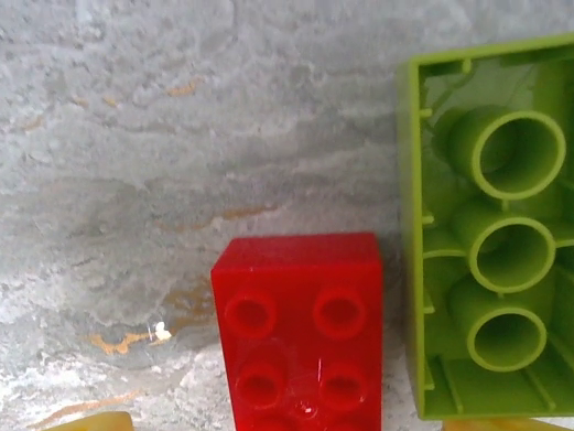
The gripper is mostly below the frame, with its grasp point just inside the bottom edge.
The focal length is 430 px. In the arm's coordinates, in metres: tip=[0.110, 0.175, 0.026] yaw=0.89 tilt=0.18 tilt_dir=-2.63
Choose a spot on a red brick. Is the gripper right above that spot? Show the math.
Red brick: at (299, 364)
Where the gripper would land: (288, 428)
Offset right in the picture: about 0.003 m
Offset up in the picture: about 0.018 m
Picture right, in the arm's axes = (cos(yaw), sin(yaw)) = (cos(0.89), sin(0.89)) = (0.629, 0.777)
Picture up, in the arm's axes = (-sin(yaw), cos(yaw)) = (-0.777, 0.629)
Move = offset right * picture right + offset up * picture up = 0.003 * (0.629, 0.777) + 0.018 * (-0.777, 0.629) = (-0.012, 0.014) m
New position = tip + move = (0.110, 0.175) + (-0.012, 0.014) = (0.098, 0.189) m
Length of the move = sqrt((-0.012)^2 + 0.014^2) = 0.018 m
Lined up (within 0.02 m)? 0.018 < 0.02, so yes
